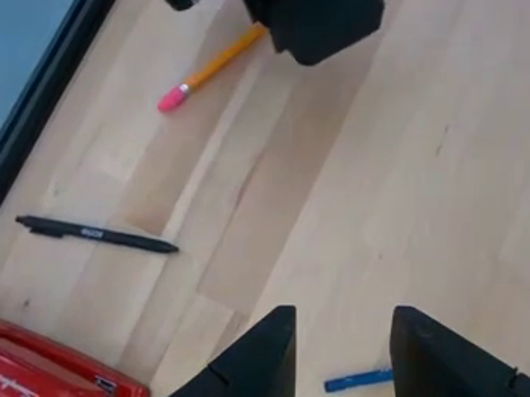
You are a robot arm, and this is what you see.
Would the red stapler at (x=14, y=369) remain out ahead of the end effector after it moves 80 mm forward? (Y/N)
Y
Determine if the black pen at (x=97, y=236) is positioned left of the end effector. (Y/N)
Y
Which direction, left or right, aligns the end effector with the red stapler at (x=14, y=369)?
left
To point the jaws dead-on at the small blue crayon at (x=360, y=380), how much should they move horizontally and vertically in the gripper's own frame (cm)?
right 3.0 cm; down 14.9 cm
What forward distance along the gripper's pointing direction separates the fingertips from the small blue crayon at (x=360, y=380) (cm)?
19.6 cm
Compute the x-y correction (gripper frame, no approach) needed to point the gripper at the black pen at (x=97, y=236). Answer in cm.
left 17.2 cm; down 7.6 cm
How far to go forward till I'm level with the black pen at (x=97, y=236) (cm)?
28.3 cm
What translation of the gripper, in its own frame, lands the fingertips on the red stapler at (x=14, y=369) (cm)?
left 20.0 cm; down 13.6 cm; forward 18.7 cm
